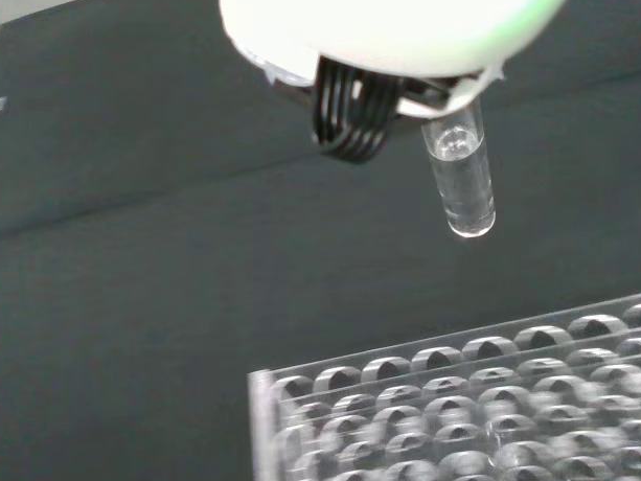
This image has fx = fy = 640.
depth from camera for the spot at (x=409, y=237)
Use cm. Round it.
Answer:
roughly 43 centimeters
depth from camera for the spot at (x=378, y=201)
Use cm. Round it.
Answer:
roughly 45 centimeters
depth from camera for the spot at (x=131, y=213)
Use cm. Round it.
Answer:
roughly 51 centimeters
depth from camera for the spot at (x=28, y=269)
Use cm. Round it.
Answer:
roughly 50 centimeters
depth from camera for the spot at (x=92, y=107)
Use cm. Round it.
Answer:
roughly 60 centimeters
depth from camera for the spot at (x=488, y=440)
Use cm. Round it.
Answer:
roughly 34 centimeters
